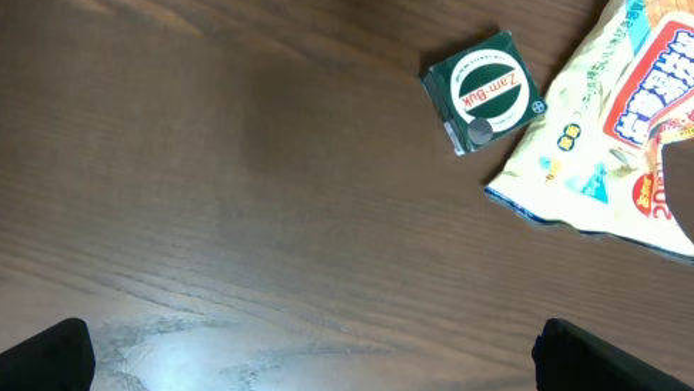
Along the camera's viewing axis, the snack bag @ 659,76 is 28.5 cm out.
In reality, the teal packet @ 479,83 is 6.7 cm wide.
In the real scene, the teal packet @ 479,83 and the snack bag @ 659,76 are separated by 10.7 cm, point to point.
